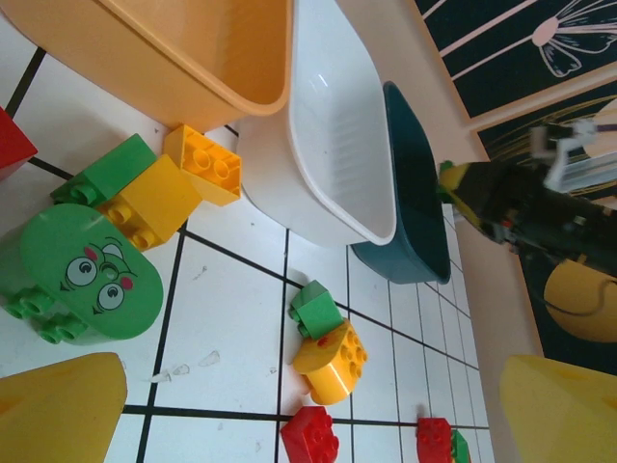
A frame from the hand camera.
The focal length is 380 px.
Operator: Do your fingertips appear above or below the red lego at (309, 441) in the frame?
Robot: above
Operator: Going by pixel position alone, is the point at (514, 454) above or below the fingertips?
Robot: below
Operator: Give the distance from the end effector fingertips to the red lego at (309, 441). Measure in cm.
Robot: 18.7 centimeters
